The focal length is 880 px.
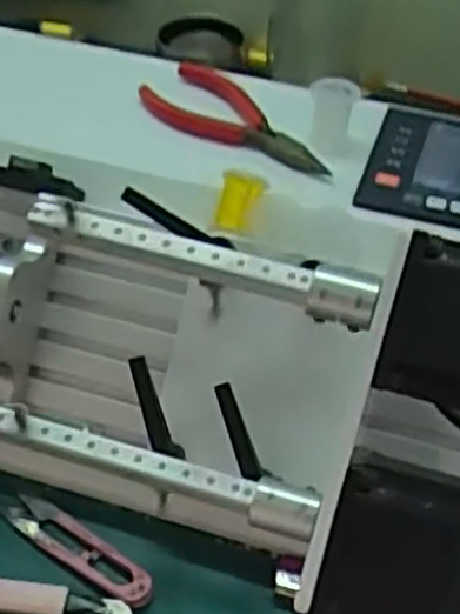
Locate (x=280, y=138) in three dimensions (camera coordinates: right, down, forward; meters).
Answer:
(0.027, -0.090, 0.481)

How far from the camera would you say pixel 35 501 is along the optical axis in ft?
1.52

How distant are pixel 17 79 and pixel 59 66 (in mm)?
36

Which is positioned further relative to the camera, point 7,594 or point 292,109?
point 292,109

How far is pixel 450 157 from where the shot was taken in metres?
0.49

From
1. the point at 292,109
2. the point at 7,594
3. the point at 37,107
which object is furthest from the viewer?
the point at 37,107

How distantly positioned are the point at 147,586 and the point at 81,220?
0.624 ft

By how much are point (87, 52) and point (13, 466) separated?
0.833ft

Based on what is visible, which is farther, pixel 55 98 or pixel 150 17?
pixel 150 17

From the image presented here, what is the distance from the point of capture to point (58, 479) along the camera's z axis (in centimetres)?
47.2

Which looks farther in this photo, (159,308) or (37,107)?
(37,107)

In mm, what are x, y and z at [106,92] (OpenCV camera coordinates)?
(-72, -125, 526)

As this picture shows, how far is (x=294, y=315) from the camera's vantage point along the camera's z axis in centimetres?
41.5

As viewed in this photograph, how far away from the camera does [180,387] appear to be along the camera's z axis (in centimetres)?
43.3

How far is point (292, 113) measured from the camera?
49.4 centimetres

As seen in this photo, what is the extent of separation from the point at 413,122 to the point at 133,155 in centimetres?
15.6

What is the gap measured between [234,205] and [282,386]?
0.09 metres

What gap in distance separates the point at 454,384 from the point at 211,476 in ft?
0.33

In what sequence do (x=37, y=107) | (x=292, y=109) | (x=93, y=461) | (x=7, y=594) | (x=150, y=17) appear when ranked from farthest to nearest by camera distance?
1. (x=150, y=17)
2. (x=37, y=107)
3. (x=292, y=109)
4. (x=7, y=594)
5. (x=93, y=461)

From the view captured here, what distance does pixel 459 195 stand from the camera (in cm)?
45.8

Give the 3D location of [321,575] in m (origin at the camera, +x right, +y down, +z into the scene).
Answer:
(0.032, 0.094, 0.299)

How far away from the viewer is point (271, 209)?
0.43 meters

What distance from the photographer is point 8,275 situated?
0.41 metres
